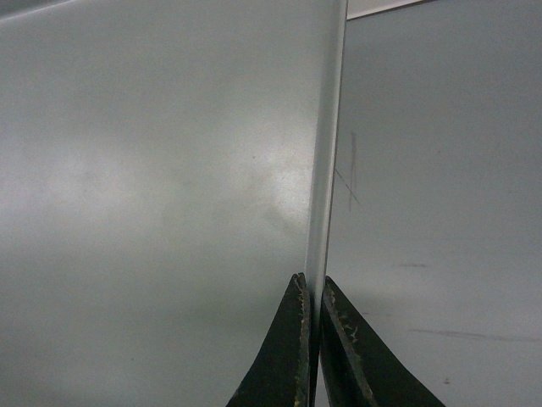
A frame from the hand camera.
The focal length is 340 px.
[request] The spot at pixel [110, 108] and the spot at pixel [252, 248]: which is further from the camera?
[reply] It's the spot at pixel [110, 108].
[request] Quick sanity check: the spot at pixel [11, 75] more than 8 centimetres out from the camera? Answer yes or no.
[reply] Yes
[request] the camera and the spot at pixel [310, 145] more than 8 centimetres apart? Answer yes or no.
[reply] Yes
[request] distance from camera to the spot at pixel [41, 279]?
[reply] Roughly 13.9 centimetres.
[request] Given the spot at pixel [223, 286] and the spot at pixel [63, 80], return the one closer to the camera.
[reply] The spot at pixel [223, 286] is closest.
